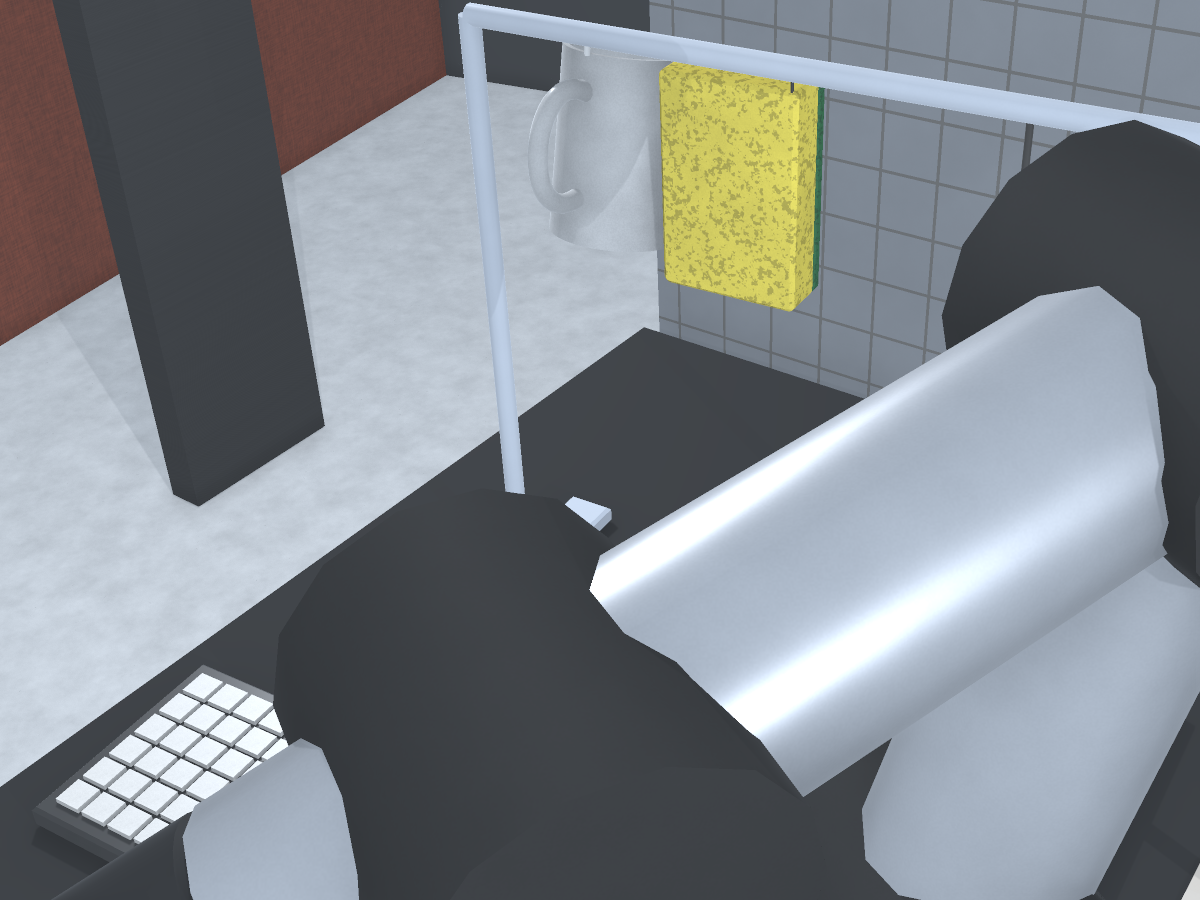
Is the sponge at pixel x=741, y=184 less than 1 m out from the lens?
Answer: Yes.
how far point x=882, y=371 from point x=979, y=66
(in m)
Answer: Approx. 0.252 m.
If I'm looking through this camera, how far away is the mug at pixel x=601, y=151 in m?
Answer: Approx. 0.771 m.
